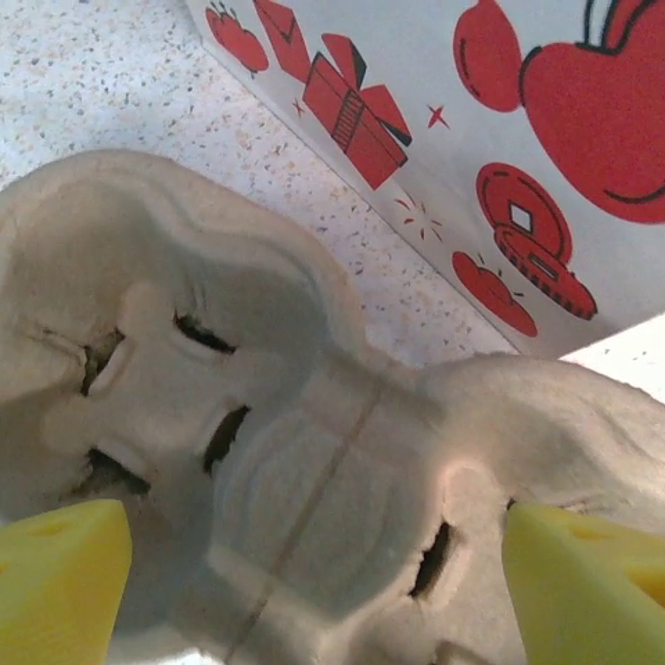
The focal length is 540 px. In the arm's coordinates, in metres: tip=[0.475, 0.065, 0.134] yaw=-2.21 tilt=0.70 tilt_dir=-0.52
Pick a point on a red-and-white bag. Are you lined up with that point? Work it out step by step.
Red-and-white bag: at (557, 139)
Where the gripper would land if it went straight down: (325, 514)
Offset right in the image ~ 0.050 m
Offset up in the image ~ 0.078 m
Image right, in the arm's axes = (cos(yaw), sin(yaw)) = (cos(-2.21), sin(-2.21)) = (-0.597, -0.803)
Image up, in the arm's axes = (-sin(yaw), cos(yaw)) = (0.803, -0.597)
Move = offset right * image right + offset up * image up = 0.050 * (-0.597, -0.803) + 0.078 * (0.803, -0.597) = (0.033, -0.087) m
Target = tip + move = (0.475, 0.065) + (0.033, -0.087) = (0.508, -0.022) m
Distance to move = sqrt(0.033**2 + (-0.087)**2) = 0.093 m
Lined up (within 0.02 m)? 0.093 >= 0.02, so no
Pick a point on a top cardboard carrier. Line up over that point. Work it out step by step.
Top cardboard carrier: at (211, 417)
Where the gripper would land if it went straight down: (325, 514)
Offset right in the image ~ -0.037 m
Offset up in the image ~ 0.023 m
Image right, in the arm's axes = (cos(yaw), sin(yaw)) = (cos(-2.21), sin(-2.21)) = (-0.597, -0.803)
Image up, in the arm's axes = (-sin(yaw), cos(yaw)) = (0.803, -0.597)
Move = offset right * image right + offset up * image up = -0.037 * (-0.597, -0.803) + 0.023 * (0.803, -0.597) = (0.041, 0.016) m
Target = tip + move = (0.475, 0.065) + (0.041, 0.016) = (0.516, 0.081) m
Distance to move = sqrt(0.041**2 + 0.016**2) = 0.044 m
Lined up before moving (within 0.02 m)? 0.044 >= 0.02, so no
